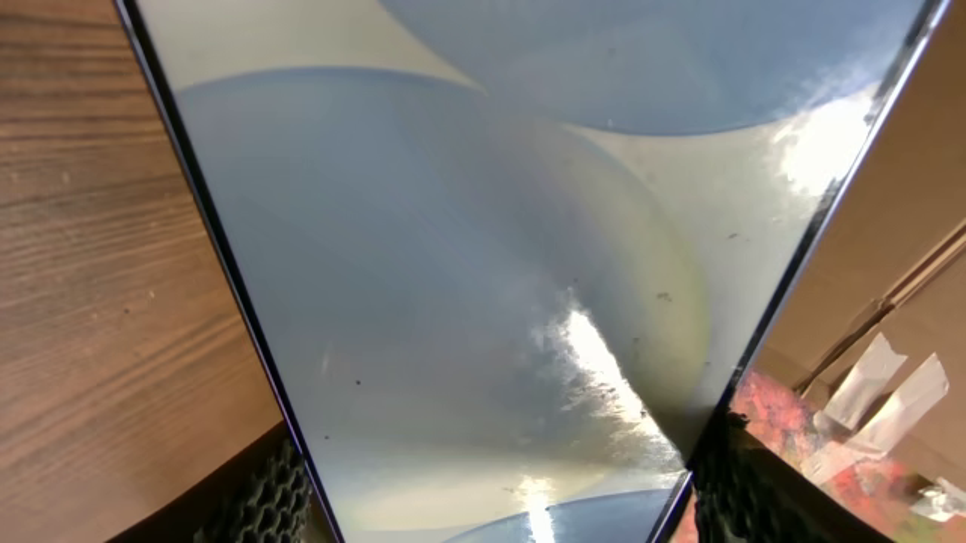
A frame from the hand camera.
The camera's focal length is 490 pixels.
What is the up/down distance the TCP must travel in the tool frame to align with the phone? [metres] Offset is 0.055 meters up.
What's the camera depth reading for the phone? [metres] 0.061 meters.
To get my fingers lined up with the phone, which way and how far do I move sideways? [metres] That's 0.005 meters right.
